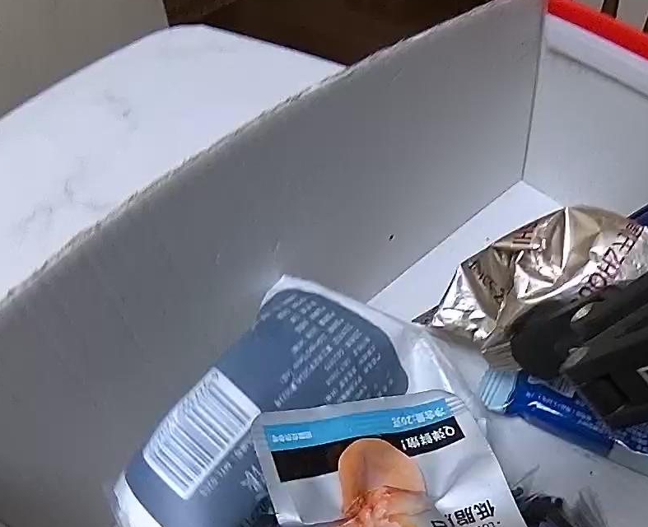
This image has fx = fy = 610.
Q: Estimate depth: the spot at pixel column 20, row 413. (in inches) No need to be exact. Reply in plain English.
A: The camera is separated from the spot at pixel column 20, row 413 by 6 inches.
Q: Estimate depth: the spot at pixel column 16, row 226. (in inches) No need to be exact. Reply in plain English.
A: The camera is separated from the spot at pixel column 16, row 226 by 14 inches.
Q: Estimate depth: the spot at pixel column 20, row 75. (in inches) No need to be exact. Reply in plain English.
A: The camera is separated from the spot at pixel column 20, row 75 by 40 inches.
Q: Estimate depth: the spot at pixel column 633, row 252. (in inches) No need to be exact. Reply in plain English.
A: The camera is separated from the spot at pixel column 633, row 252 by 7 inches.
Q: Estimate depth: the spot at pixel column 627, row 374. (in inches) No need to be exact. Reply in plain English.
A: The camera is separated from the spot at pixel column 627, row 374 by 5 inches.
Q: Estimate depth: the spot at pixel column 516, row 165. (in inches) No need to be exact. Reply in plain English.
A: The camera is separated from the spot at pixel column 516, row 165 by 12 inches.
